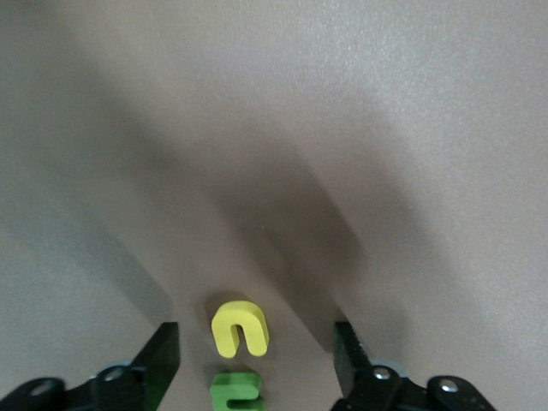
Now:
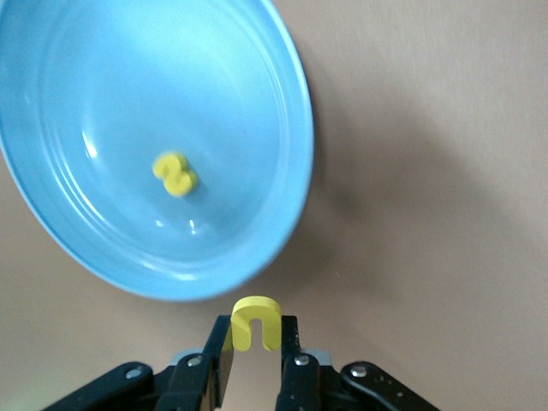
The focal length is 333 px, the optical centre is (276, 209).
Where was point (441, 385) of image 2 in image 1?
[316, 162]
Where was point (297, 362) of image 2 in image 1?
on the gripper
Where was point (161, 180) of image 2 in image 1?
out of view
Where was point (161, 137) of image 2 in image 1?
out of view
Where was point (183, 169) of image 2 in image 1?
out of view
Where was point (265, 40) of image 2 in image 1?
out of view
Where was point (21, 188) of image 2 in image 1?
out of view
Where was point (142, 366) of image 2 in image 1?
on the gripper
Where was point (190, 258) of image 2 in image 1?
out of view
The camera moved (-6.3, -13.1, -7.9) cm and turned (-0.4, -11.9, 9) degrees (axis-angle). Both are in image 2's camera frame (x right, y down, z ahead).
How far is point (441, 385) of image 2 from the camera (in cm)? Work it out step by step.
In image 1: (316, 162)
Lens distortion: small
Corrected for the turn = (316, 162) rotated by (0.4, 11.9, -9) degrees = (380, 146)
Shift in y = 146 - 385 = -239 px
Pixels from centre = 146 - 209 = -63 px
Depth = (focal length · move down - pixels from centre · move ahead) / shift = (333 · (-13.1) - (-63) · (-7.9)) / (-239) = (-4362.3 - 497.7) / (-239) = -4860 / (-239) = 20.3 cm
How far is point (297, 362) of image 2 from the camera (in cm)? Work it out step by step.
In image 1: it moves with the camera, so can't triangulate
Depth ≈ 11.6 cm
